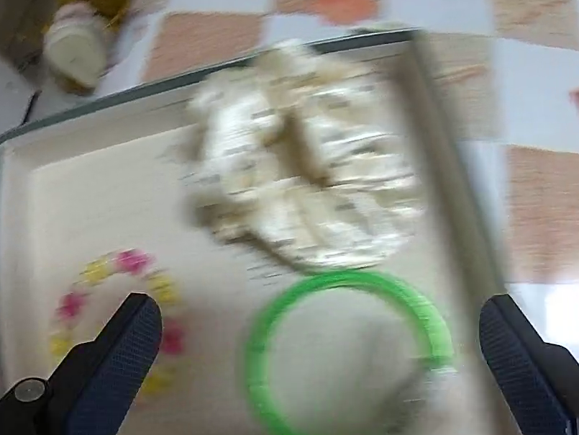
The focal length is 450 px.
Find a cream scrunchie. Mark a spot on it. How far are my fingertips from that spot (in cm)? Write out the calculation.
Where the fingertips would meet: at (318, 293), depth: about 13.1 cm
Cream scrunchie: at (296, 168), depth: about 16.8 cm
Forward = object depth - fingertip depth = 16.8 - 13.1 = 3.7 cm
Right of the fingertips: about -0.8 cm
Down from the fingertips: about -3.8 cm
Straight-line distance = sqrt(forward^2 + right^2 + down^2) = sqrt(3.7^2 + (-0.8)^2 + (-3.8)^2) = 5.4 cm
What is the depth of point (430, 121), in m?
0.189
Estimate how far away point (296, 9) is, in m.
0.237
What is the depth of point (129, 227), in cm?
19.2
